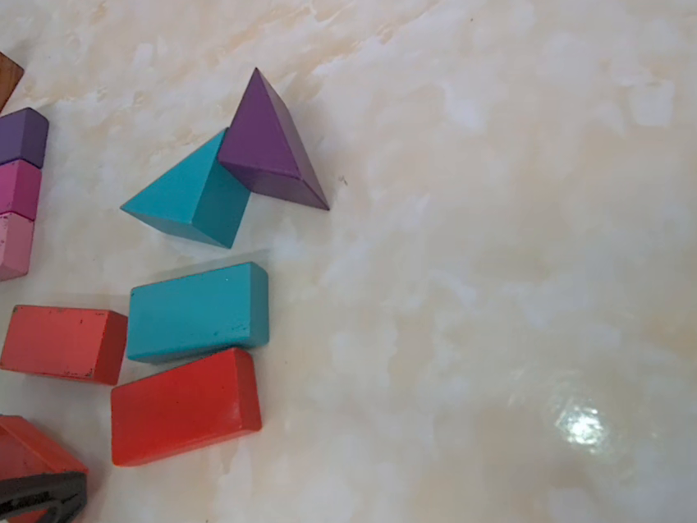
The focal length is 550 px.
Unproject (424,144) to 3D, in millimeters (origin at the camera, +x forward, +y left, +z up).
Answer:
(227, -30, 44)

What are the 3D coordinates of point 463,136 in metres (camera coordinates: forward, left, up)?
(0.221, -0.045, 0.046)

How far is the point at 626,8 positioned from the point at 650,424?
0.468 feet

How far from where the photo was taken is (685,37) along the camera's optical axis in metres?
0.203

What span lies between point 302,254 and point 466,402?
0.286ft

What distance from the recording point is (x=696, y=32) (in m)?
0.202

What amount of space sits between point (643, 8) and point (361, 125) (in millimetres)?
113

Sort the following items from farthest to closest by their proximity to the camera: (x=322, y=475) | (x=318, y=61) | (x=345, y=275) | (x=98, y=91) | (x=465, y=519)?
(x=98, y=91) → (x=318, y=61) → (x=345, y=275) → (x=322, y=475) → (x=465, y=519)

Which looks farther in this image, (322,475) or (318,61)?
(318,61)

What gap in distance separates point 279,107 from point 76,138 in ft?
0.471

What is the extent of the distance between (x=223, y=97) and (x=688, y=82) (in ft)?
0.647

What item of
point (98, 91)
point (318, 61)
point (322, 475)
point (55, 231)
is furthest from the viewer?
point (98, 91)

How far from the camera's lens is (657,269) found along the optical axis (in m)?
0.182

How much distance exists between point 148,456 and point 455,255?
138 mm

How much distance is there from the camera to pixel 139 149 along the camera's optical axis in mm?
285

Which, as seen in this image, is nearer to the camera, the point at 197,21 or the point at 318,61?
the point at 318,61

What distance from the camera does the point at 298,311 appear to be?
0.223 m

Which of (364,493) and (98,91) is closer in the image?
(364,493)

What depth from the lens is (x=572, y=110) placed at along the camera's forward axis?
8.23 inches

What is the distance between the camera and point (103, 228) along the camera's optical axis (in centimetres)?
27.7

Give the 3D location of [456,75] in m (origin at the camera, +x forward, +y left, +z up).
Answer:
(0.231, -0.044, 0.071)

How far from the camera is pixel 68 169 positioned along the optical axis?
11.81 inches

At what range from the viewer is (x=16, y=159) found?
29.6 centimetres
